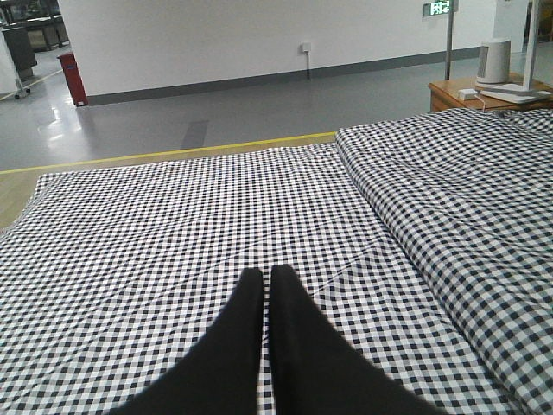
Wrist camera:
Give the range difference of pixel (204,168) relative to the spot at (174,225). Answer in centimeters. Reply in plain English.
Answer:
About 34.6 centimeters further away.
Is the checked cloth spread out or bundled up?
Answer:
Spread out.
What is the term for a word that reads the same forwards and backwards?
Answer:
Such a word is called a palindrome.
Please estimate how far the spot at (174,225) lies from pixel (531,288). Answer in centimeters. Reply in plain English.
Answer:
I'd say 77.9 centimeters.
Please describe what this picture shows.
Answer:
The picture shows a broad surface covered with black and white checked cloth, with the dark tips of a gripper at the bottom, a pale appliance on a wooden surface at the upper right, and a grey floor and white wall beyond.
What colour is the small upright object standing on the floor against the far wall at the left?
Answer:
The object is red.
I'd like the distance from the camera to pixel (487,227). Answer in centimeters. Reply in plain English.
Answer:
I'd say 78.5 centimeters.
